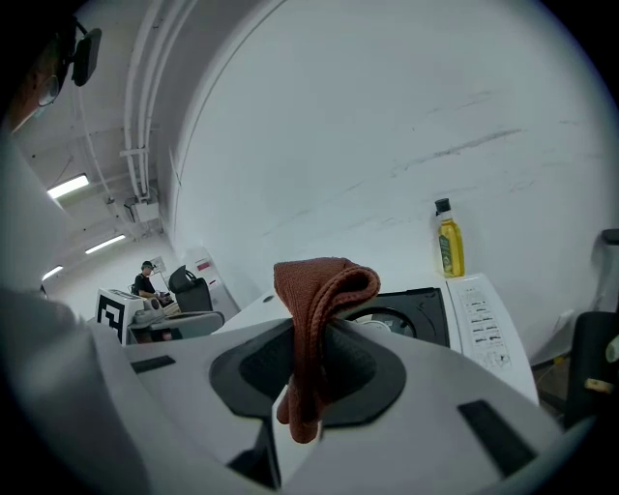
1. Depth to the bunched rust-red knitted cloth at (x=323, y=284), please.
Close to 9.5 cm.
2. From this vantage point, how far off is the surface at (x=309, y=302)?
The surface at (x=309, y=302) sits about 9.2 cm away.
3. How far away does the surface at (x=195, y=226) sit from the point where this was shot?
It's 139.5 cm away.
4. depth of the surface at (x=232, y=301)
Roughly 146.1 cm from the viewpoint.
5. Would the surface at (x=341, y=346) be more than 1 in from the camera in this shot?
yes
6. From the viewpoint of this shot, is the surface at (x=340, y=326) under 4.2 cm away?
no
